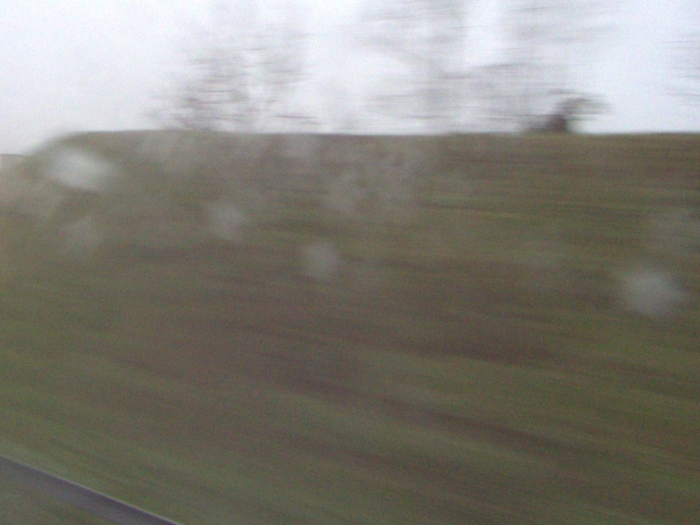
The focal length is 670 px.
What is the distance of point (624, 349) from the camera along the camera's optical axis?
5465 millimetres

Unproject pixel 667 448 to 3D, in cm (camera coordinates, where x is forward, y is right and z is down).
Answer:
(470, 201, 116)

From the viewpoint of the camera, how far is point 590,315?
5826mm

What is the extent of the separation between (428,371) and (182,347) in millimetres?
2344

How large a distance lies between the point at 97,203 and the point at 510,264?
577 centimetres

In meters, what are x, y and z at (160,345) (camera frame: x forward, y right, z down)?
(6.32, -1.85, 0.78)

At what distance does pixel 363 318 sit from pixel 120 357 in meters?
2.38

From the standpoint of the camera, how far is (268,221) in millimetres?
7712

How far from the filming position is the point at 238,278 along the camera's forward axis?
695cm

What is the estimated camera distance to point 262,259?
23.2 ft

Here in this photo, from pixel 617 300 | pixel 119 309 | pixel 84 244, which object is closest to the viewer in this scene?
pixel 617 300

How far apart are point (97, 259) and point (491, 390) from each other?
496cm

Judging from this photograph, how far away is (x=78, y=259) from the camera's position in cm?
791

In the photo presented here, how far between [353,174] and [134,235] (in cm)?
283

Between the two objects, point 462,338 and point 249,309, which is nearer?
point 462,338

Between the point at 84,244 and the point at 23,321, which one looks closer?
the point at 23,321

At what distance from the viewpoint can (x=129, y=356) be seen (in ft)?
20.5

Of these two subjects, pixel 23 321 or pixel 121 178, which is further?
pixel 121 178

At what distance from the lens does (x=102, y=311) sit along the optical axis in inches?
271

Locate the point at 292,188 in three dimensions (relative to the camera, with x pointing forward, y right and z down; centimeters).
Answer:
(827, -73, -88)

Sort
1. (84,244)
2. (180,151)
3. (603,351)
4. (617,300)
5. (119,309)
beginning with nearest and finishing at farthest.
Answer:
(603,351) → (617,300) → (119,309) → (84,244) → (180,151)

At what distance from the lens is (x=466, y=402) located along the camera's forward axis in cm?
523

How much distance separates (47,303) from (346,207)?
3608mm
